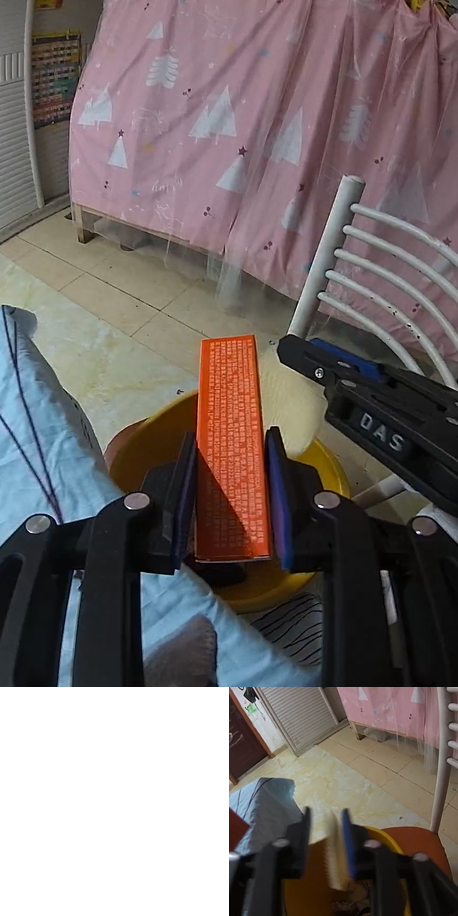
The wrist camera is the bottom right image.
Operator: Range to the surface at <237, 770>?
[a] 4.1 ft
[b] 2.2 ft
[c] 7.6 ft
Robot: c
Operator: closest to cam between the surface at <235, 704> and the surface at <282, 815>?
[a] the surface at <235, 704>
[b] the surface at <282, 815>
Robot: b
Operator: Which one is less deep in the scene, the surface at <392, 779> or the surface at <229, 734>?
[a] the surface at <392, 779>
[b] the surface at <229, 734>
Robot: a
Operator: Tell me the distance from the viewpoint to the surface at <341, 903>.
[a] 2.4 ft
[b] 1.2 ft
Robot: b
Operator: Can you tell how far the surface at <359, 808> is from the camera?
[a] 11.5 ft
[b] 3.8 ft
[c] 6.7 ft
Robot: b
